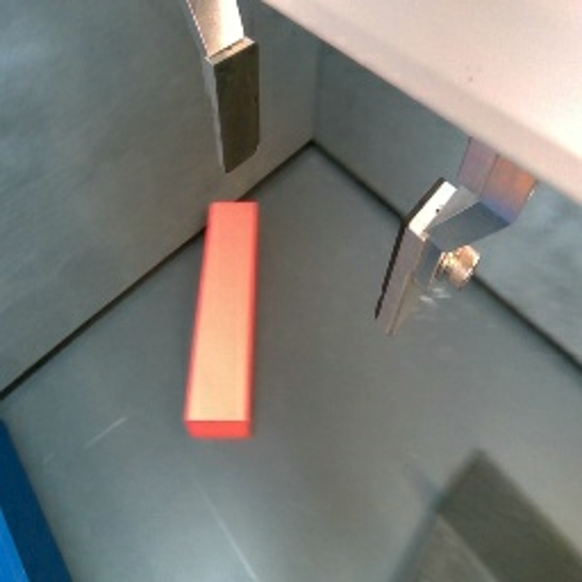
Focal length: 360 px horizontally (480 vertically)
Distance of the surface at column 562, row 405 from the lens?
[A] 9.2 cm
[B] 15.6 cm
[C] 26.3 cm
C
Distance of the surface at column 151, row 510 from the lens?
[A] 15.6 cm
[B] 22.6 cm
B
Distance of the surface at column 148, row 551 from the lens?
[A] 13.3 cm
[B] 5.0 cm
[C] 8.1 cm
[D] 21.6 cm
D
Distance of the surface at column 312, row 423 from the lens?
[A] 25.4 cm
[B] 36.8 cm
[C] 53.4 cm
A
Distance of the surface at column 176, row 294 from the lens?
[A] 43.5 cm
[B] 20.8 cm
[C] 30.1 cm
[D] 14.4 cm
C
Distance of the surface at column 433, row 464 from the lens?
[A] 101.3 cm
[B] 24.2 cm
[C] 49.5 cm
B
